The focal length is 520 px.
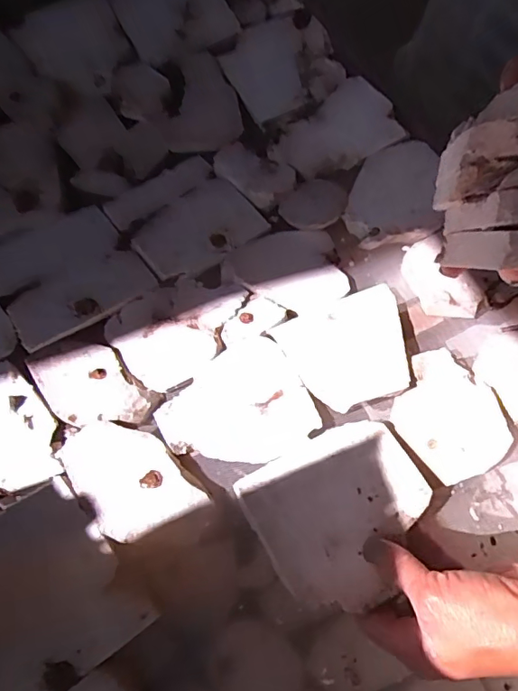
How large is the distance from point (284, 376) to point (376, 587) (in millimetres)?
157

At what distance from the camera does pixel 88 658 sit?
302 mm

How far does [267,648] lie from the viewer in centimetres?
36.4

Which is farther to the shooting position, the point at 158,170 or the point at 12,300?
the point at 158,170

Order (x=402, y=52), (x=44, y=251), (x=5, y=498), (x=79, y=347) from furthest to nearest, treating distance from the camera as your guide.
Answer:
1. (x=402, y=52)
2. (x=44, y=251)
3. (x=79, y=347)
4. (x=5, y=498)

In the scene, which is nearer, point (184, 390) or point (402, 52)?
point (184, 390)

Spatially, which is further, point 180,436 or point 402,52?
point 402,52

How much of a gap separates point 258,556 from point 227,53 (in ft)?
1.58

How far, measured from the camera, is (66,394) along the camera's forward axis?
37.5 centimetres

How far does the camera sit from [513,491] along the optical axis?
42.7 cm

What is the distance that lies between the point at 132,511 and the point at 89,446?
2.11 inches

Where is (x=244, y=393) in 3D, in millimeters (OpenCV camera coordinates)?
(-11, 36, 374)

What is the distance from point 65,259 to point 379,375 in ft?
0.90

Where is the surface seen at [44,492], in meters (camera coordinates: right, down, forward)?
(-0.140, 0.097, 0.329)

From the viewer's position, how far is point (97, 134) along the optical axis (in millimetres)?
491

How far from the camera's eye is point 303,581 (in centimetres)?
31.5

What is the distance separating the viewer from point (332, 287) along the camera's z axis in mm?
425

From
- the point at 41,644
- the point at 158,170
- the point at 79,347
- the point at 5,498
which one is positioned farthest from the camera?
the point at 158,170

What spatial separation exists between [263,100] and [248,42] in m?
0.07

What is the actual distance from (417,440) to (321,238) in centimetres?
19.1

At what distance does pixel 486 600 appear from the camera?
0.26m

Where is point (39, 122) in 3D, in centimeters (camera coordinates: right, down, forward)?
(-20.1, -20.4, 48.5)

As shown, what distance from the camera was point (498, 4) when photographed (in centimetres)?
94.5
